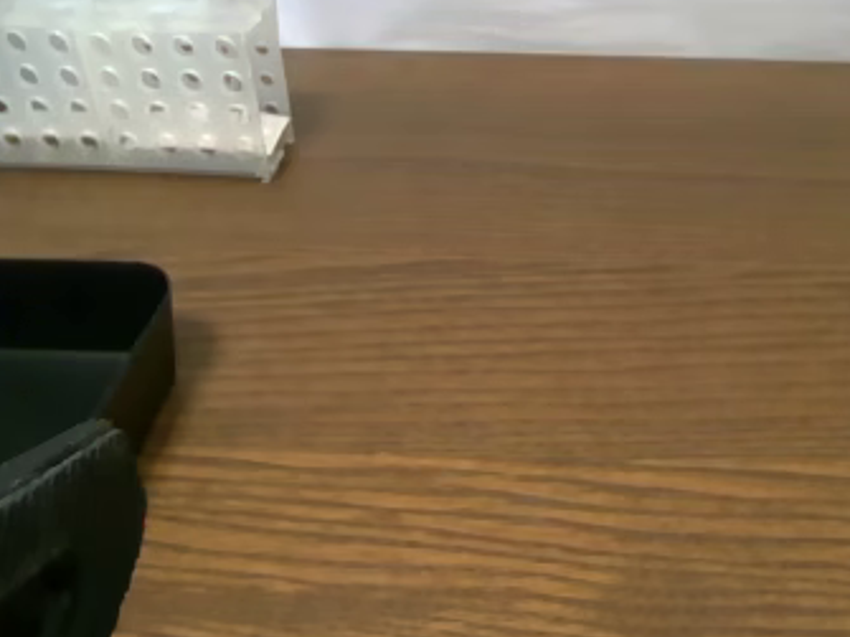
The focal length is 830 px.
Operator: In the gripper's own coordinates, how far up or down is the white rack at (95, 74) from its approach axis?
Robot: down by 2.7 inches
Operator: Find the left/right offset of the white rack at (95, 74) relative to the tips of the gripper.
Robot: left by 9.7 inches
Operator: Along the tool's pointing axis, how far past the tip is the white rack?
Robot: 13.8 inches
